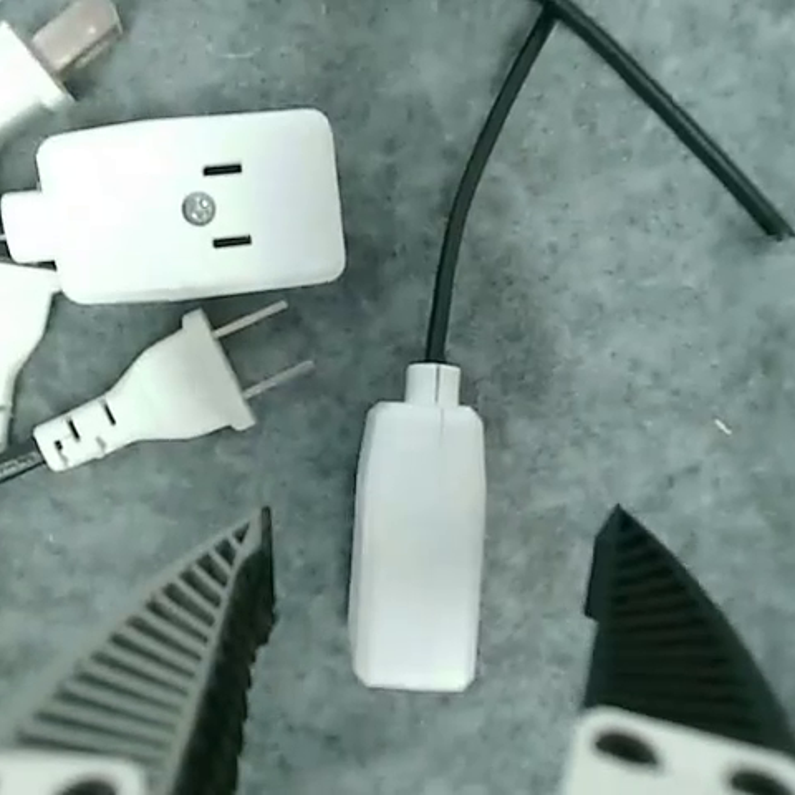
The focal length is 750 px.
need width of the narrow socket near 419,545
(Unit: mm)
24 mm
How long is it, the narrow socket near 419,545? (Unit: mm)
59 mm
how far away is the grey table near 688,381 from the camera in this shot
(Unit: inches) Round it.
6 in
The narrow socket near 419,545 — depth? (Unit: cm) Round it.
13 cm
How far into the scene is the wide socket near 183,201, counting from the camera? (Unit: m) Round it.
0.13 m
